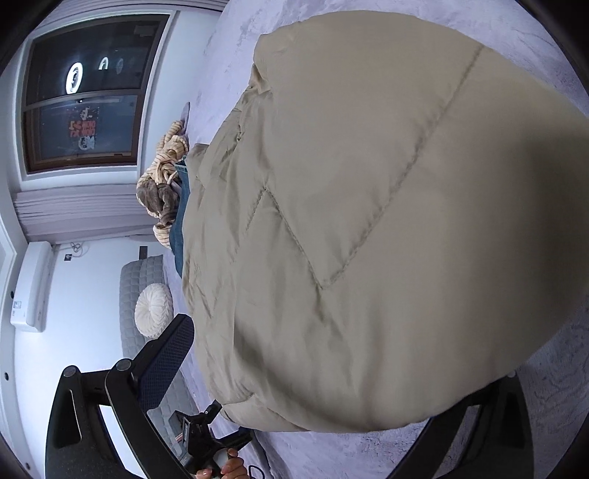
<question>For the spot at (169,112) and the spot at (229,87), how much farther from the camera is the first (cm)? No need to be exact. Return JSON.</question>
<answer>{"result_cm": 94}</answer>
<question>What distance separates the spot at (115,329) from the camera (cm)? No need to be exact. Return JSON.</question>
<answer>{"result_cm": 133}</answer>
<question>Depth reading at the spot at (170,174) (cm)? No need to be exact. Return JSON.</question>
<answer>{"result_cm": 77}</answer>
